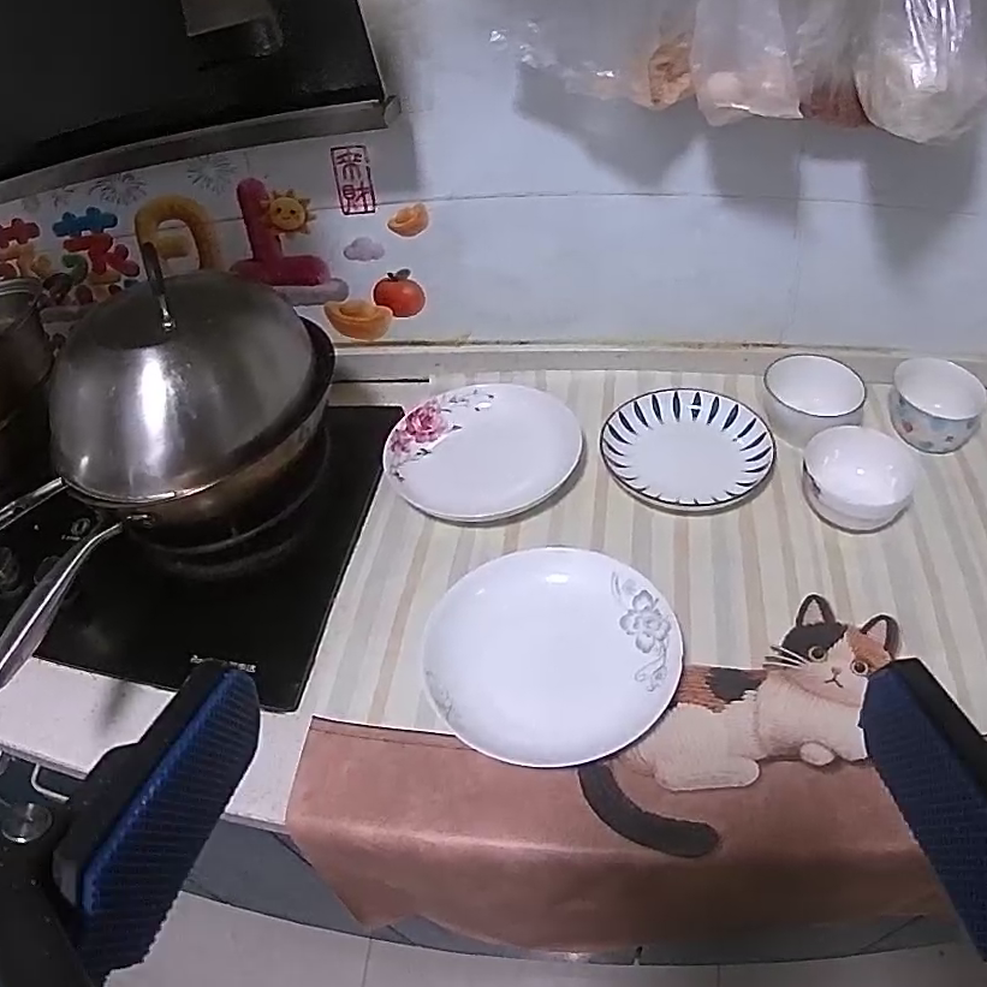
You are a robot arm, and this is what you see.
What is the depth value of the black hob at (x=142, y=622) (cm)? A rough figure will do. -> 62 cm
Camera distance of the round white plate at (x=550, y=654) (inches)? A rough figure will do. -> 23 in
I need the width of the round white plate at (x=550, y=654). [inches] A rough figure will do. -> 8 in
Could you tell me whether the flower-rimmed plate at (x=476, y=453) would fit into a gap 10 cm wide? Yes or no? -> No
